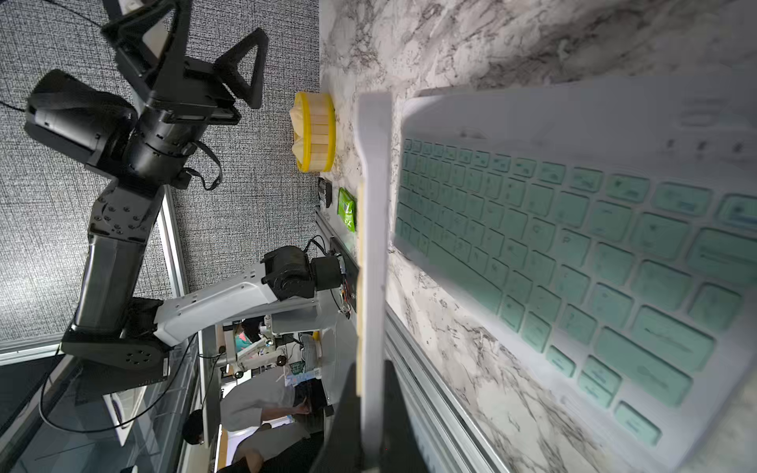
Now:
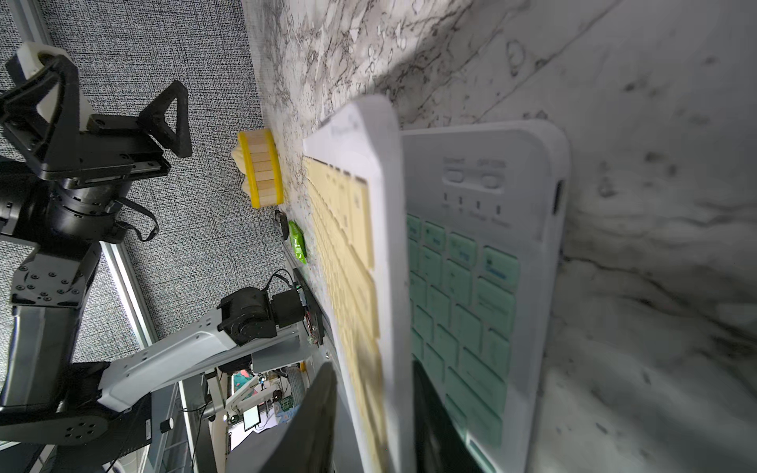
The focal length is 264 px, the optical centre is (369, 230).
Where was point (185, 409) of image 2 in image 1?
[201, 355]
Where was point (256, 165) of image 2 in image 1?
[313, 127]
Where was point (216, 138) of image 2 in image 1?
[269, 97]
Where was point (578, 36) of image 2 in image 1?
out of view
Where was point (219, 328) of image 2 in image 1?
[263, 281]
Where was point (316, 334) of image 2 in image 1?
[353, 302]
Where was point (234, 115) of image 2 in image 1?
[290, 76]
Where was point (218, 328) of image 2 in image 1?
[262, 280]
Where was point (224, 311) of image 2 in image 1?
[268, 266]
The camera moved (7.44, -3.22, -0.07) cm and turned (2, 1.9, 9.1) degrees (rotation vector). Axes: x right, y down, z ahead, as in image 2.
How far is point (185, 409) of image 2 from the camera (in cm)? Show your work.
In image 1: (201, 355)
Lens distortion: small, but non-square pixels can throw off triangulation
Depth: about 85.0 cm
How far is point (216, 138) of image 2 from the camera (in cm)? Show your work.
In image 1: (269, 97)
Lens distortion: small, but non-square pixels can throw off triangulation
Depth: about 71.0 cm
